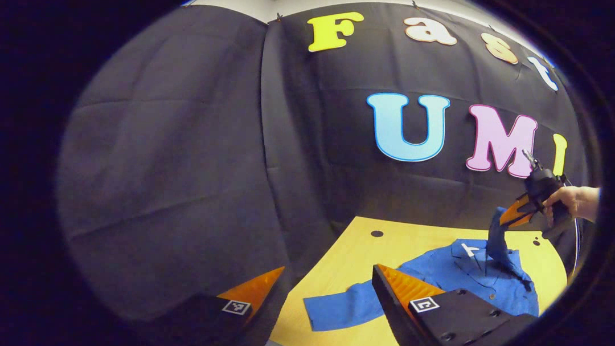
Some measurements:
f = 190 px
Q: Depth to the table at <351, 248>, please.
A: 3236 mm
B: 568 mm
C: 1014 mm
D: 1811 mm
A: B
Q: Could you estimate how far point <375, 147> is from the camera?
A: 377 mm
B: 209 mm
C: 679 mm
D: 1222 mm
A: C
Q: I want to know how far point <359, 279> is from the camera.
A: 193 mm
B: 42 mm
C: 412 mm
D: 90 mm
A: C
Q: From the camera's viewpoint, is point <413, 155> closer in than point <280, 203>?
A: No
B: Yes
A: B
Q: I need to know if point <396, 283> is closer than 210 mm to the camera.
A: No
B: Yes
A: B
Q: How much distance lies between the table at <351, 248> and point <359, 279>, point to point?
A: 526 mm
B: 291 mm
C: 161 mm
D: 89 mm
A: C
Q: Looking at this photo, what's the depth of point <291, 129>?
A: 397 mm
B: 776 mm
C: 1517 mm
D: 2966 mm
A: B
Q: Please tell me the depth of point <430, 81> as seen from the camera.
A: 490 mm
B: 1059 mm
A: A
